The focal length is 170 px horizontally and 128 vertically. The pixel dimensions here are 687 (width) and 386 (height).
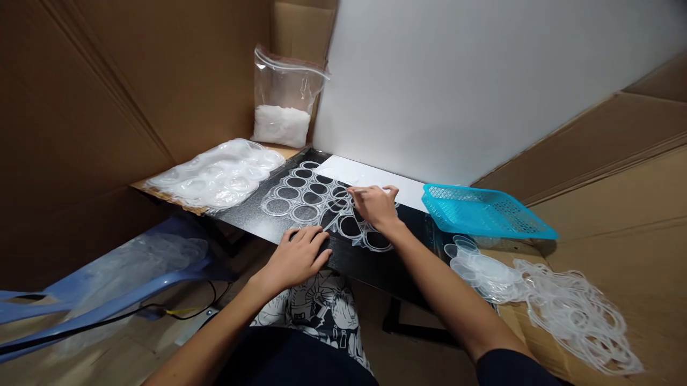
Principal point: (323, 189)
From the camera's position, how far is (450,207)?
1.743 ft

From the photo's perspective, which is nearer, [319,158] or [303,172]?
[303,172]

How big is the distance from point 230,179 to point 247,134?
0.848ft

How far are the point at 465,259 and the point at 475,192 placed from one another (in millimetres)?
313

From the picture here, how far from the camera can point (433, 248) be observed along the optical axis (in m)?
0.402

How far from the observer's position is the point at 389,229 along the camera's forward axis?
319 mm

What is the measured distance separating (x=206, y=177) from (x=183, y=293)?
2.719 feet

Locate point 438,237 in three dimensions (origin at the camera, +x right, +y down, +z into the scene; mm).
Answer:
(296, 165, 430)

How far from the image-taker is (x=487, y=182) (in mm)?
541

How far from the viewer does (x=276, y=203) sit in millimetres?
429

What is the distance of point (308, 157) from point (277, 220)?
0.359 m

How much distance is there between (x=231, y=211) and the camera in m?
0.387

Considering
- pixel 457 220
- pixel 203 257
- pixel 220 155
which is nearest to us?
pixel 220 155

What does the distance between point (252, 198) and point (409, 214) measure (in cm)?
43.9

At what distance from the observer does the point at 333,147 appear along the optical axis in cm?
66.3

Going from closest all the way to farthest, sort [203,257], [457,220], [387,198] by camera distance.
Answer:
1. [387,198]
2. [457,220]
3. [203,257]

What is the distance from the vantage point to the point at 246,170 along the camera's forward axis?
18.17 inches

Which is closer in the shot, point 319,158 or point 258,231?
point 258,231

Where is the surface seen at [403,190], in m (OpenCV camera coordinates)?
(0.279, 0.003, 0.582)

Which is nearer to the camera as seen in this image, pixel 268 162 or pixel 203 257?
pixel 268 162

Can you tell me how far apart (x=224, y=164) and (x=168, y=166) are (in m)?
0.118

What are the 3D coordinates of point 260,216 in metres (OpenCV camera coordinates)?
(-0.144, 0.083, 0.388)

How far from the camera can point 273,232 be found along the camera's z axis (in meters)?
0.361
